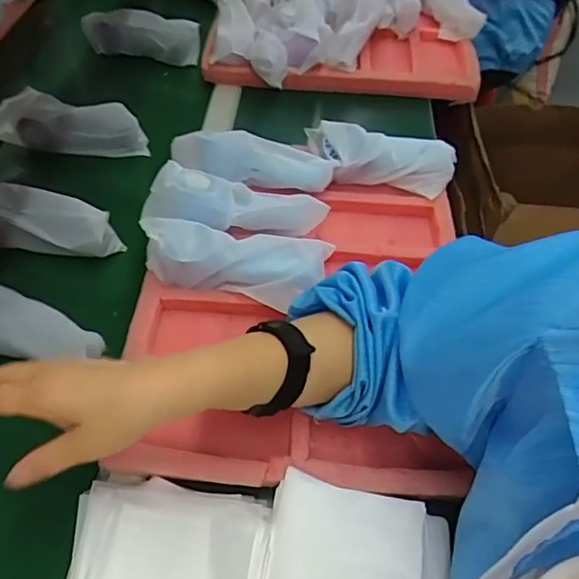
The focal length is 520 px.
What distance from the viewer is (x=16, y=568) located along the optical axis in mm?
464

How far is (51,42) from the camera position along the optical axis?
0.98 meters

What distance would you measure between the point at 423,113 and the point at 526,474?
28.08 inches

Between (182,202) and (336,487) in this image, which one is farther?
(182,202)

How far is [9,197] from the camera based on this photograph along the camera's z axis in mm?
600

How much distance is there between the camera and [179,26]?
814 mm

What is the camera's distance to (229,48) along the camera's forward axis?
2.520 ft

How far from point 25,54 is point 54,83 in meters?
0.08

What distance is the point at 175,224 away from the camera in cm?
53.2

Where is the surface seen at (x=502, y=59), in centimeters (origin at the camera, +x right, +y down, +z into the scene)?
(56.8, -61.4, 139.9)

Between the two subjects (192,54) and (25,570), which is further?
(192,54)

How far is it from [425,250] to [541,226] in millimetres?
613

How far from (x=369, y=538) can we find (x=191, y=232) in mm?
325

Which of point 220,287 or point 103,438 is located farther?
point 220,287

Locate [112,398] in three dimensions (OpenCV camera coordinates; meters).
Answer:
(-0.116, 0.071, 0.342)

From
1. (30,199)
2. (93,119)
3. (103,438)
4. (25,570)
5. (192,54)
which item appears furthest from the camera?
(192,54)

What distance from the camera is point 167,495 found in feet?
1.38

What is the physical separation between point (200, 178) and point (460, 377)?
13.85 inches

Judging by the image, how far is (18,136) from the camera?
0.71 m

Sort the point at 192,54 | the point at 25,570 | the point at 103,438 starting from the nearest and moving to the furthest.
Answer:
the point at 103,438, the point at 25,570, the point at 192,54

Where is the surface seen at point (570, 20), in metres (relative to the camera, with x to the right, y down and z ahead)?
(0.879, -0.841, 1.639)

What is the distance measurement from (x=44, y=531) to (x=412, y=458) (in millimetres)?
346

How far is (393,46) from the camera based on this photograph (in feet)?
3.03
